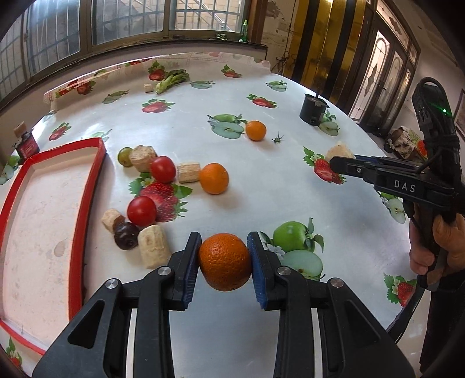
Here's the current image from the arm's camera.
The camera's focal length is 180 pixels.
- The tan chunk at (141, 156) to the green fruit at (289, 235), how far, in cm? Digits only.
= 20.1
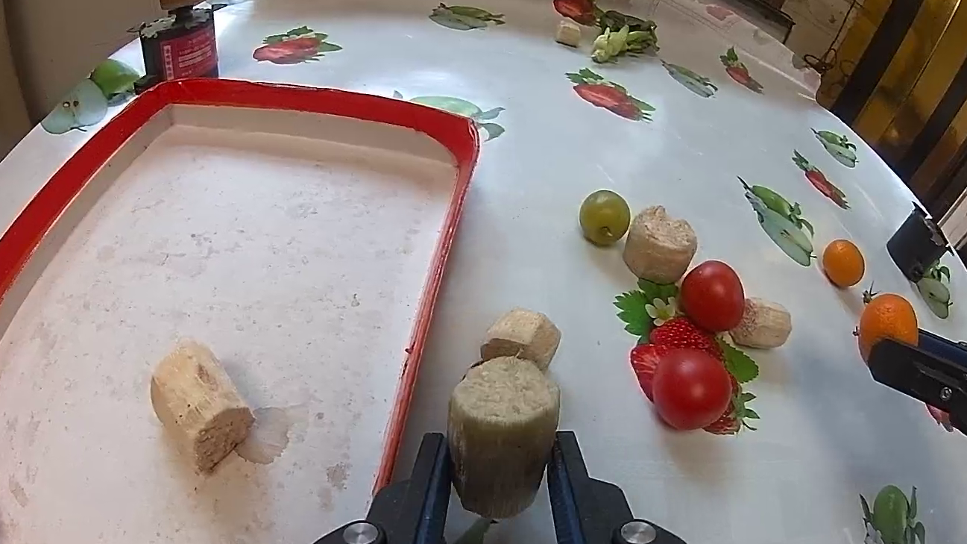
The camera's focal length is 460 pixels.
- The red label at (190, 55) to the orange at (840, 257), how far, in cm? Digits only.
= 47.7
